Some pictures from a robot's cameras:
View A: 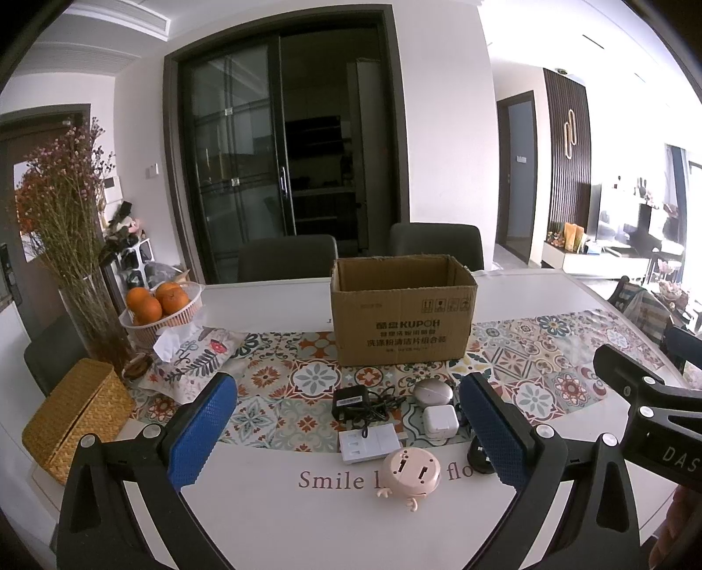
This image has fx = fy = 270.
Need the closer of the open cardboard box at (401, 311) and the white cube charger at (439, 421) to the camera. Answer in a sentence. Of the open cardboard box at (401, 311) and the white cube charger at (439, 421), the one in front from the camera's view is the white cube charger.
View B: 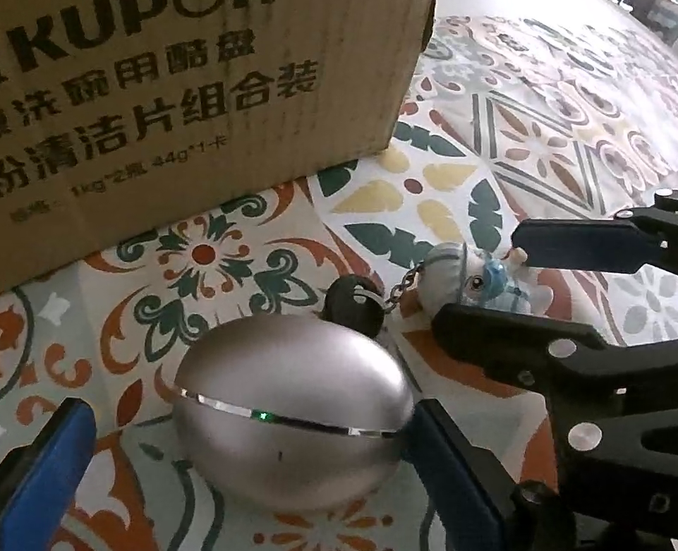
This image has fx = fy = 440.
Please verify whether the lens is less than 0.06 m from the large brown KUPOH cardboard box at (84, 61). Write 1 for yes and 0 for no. 0
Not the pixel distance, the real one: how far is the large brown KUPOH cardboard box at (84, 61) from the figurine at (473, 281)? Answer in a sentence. The figurine at (473, 281) lies at a distance from the large brown KUPOH cardboard box at (84, 61) of about 0.122 m.
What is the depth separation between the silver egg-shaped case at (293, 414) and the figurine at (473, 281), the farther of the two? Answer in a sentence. The extra depth of the figurine at (473, 281) over the silver egg-shaped case at (293, 414) is 0.033 m.
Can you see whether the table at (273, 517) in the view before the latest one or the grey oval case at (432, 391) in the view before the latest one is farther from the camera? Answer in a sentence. As for the table at (273, 517) in the view before the latest one and the grey oval case at (432, 391) in the view before the latest one, the farther away is the grey oval case.
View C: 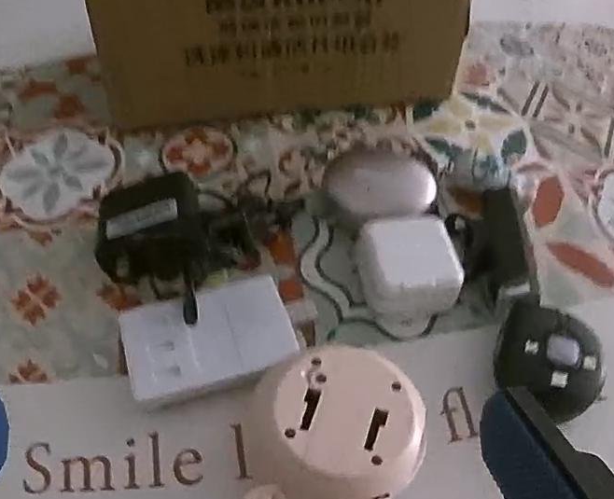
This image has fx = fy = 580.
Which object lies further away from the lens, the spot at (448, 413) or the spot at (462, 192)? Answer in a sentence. Comparing the spot at (462, 192) and the spot at (448, 413), the more distant object is the spot at (462, 192).
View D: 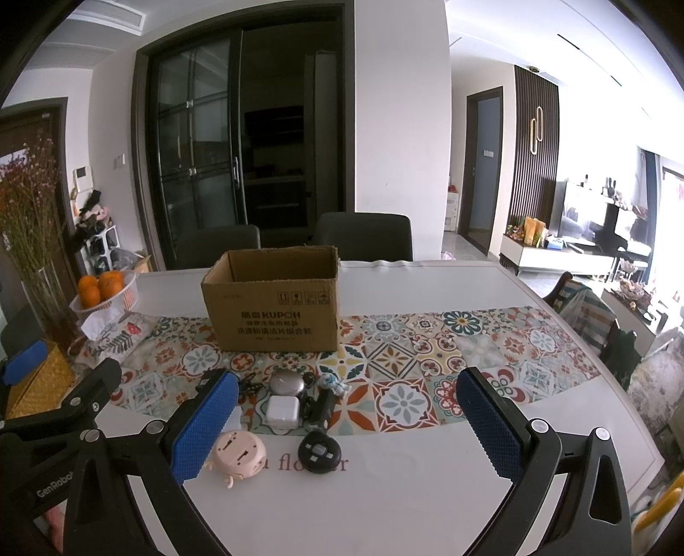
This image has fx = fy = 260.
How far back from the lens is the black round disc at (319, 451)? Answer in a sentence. In this image, the depth of the black round disc at (319, 451) is roughly 0.280 m.
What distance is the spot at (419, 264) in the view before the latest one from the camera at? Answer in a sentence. The camera depth at the spot at (419, 264) in the view before the latest one is 0.263 m.
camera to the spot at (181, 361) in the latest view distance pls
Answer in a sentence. Along the camera's viewing axis, the spot at (181, 361) in the latest view is 0.435 m out.
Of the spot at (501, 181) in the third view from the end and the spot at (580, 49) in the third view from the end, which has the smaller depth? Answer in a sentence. Between the spot at (580, 49) in the third view from the end and the spot at (501, 181) in the third view from the end, the nearer to the camera turns out to be the spot at (501, 181) in the third view from the end.
